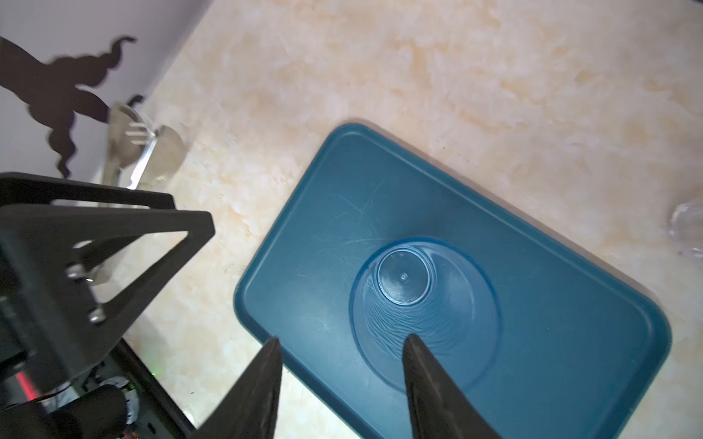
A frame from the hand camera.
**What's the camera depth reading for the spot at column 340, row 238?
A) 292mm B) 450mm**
A) 292mm

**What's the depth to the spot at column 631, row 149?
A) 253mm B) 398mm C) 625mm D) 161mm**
A) 253mm

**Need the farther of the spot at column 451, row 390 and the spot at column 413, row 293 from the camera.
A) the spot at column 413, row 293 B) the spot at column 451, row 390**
A) the spot at column 413, row 293

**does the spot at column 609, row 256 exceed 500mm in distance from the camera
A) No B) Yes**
A) No

